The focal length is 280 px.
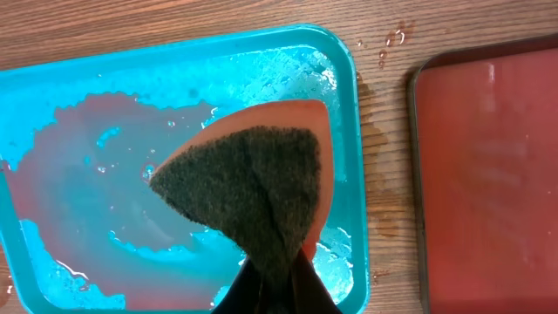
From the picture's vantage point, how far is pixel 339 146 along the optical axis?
270 mm

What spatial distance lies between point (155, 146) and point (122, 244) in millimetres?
124

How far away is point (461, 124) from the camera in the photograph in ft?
0.826

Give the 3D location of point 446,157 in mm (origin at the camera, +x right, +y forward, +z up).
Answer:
(157, 259, -2)

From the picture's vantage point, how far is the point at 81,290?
340mm

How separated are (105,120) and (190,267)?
0.600ft

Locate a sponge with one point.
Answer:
[254,184]

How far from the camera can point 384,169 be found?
271 mm

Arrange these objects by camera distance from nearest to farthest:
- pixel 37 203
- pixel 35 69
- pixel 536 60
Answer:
pixel 536 60 < pixel 35 69 < pixel 37 203

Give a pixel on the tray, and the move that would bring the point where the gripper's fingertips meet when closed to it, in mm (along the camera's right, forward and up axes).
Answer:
(346, 131), offset (66, 169, 58)

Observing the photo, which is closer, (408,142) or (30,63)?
(408,142)

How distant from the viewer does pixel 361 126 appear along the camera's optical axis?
26.6cm

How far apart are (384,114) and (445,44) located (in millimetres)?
78

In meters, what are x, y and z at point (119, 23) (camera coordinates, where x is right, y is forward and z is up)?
(-0.155, 0.278, 0.131)

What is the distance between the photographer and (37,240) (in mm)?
335

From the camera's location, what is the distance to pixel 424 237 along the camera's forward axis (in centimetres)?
26.8

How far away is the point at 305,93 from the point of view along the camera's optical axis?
0.869 ft

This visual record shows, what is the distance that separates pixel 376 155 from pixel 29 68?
1.170ft

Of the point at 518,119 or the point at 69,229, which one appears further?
the point at 69,229
